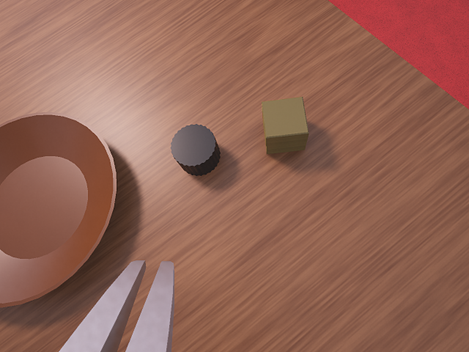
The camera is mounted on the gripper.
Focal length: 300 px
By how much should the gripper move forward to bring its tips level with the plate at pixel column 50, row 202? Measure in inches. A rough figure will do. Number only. 6
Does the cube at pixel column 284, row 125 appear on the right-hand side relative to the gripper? Yes
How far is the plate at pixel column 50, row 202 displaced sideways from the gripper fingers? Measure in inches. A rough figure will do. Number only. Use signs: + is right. -6
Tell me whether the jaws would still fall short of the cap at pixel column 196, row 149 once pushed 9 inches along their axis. No
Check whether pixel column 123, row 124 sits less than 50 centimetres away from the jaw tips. Yes
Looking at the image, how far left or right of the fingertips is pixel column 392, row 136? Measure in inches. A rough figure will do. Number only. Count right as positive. 7
